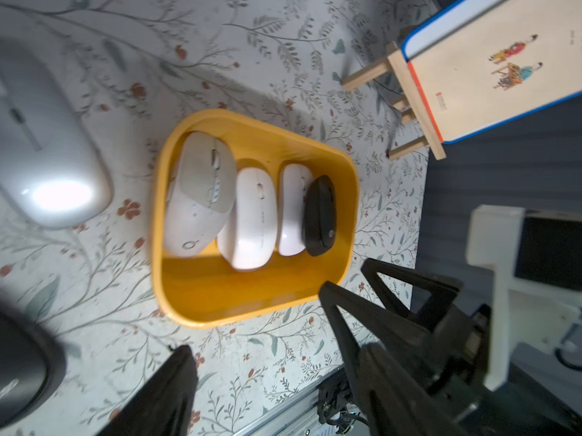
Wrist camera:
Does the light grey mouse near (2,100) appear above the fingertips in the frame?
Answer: Yes.
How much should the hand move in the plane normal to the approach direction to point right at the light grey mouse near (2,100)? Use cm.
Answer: The move is 15.7 cm left and 8.0 cm up.
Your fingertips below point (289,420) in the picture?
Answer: No.
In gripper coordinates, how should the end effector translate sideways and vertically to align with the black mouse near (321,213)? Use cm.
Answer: Aligning the claw with the black mouse near (321,213) in the tool frame takes 5.4 cm right and 3.7 cm down.
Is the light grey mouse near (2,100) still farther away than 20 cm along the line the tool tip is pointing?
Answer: No.
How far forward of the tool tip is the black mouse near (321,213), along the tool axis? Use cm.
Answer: Around 19.3 cm to go.
